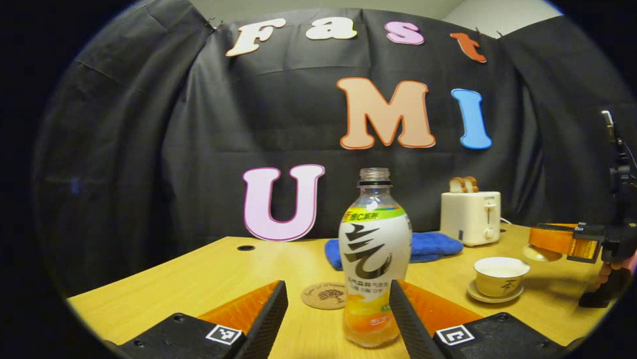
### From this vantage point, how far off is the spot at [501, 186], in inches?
25.1in from the camera.

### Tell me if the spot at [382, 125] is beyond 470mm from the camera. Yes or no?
yes

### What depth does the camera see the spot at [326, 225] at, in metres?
That's 0.766m.

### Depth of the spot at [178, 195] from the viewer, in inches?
Somewhere near 27.3in.

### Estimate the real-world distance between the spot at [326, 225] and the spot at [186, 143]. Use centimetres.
I'd say 67.0cm.

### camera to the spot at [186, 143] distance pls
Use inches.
28.4in.

